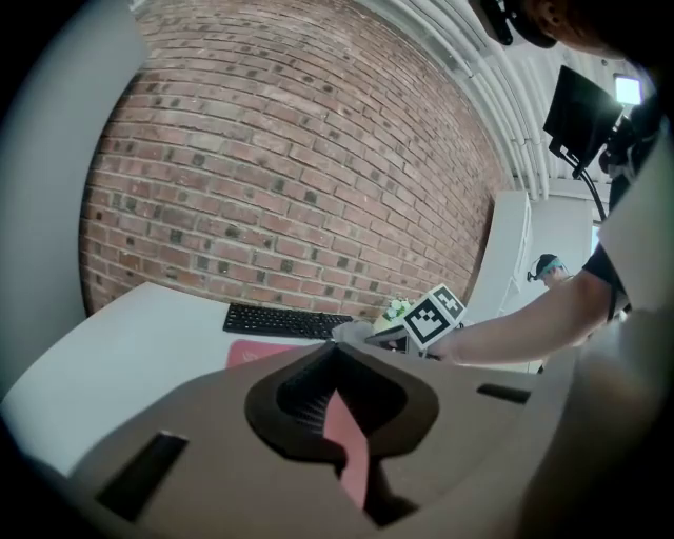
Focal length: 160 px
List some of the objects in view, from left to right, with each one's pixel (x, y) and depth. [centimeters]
black keyboard: [240, 318]; 37.6 cm
green and white plant: [397, 307]; 52.4 cm

